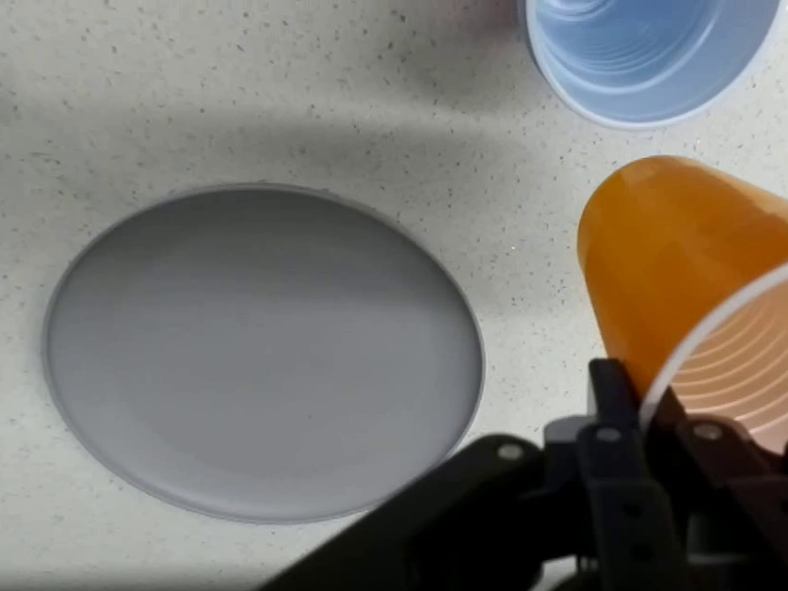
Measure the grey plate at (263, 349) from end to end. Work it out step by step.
True span: about 26.9 cm
Endpoints: (44, 353), (481, 353)
Span in the image = 481 - 44 = 437 px
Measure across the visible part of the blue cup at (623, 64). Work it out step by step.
True span: about 8.2 cm
Endpoints: (536, 64), (747, 64)
Span in the image = 747 - 536 = 211 px
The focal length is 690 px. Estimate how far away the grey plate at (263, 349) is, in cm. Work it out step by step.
Depth = focal length * true span / span in the image = 690 * 26.9 / 437 = 42.5 cm
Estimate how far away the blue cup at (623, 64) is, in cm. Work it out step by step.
Depth = focal length * true span / span in the image = 690 * 8.2 / 211 = 26.8 cm
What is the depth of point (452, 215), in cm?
40.8
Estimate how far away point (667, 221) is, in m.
0.172
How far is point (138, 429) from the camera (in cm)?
45.9
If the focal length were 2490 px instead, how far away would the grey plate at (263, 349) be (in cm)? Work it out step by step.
Depth = focal length * true span / span in the image = 2490 * 26.9 / 437 = 153.3 cm
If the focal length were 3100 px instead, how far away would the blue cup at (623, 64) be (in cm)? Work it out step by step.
Depth = focal length * true span / span in the image = 3100 * 8.2 / 211 = 120.5 cm
